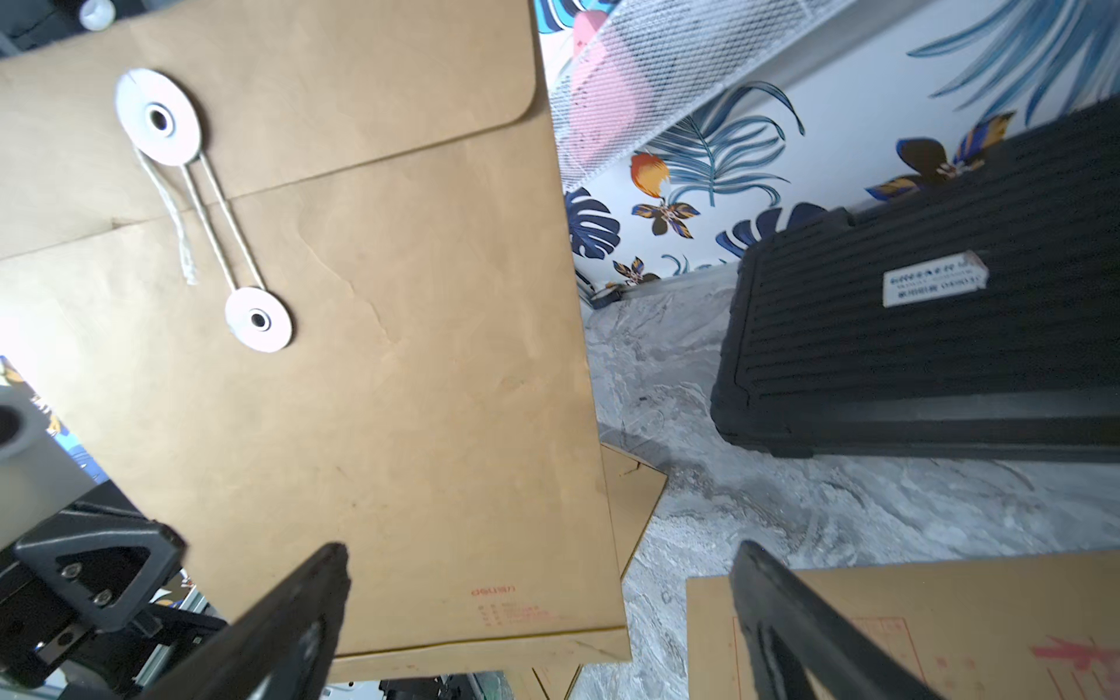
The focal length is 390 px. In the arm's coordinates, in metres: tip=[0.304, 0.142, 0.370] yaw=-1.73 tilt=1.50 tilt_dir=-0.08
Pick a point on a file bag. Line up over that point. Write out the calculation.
File bag: at (339, 339)
Spot straight below the gripper: below the picture
Gap right in the picture ≈ -0.064 m
Gap up in the picture ≈ 0.095 m
Picture right, in the arm's axes = (cos(yaw), sin(yaw)) = (cos(-1.73), sin(-1.73)) = (-0.159, -0.987)
Picture up, in the arm's axes = (-sin(yaw), cos(yaw)) = (0.987, -0.159)
Move = gap right * picture right + gap up * picture up = -0.064 * (-0.159, -0.987) + 0.095 * (0.987, -0.159) = (0.104, 0.048) m
Goal = tip + move = (0.304, 0.142) + (0.104, 0.048) = (0.408, 0.190) m
Distance to move = sqrt(0.104^2 + 0.048^2) = 0.115 m
Lined up before moving (within 0.02 m)? 0.115 >= 0.02, so no
